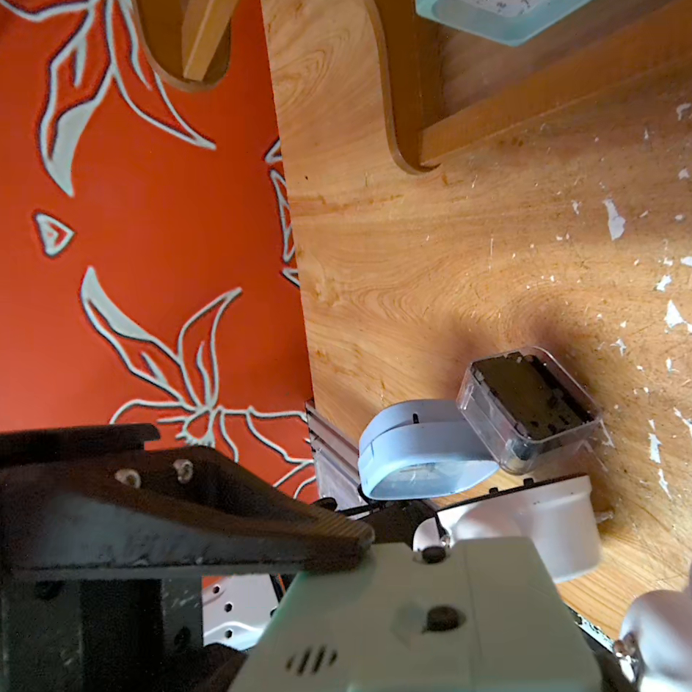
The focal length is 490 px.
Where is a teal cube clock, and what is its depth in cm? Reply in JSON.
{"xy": [503, 9], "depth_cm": 21.0}
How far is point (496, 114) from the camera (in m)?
0.26
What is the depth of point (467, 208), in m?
0.33
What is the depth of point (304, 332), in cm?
72.7
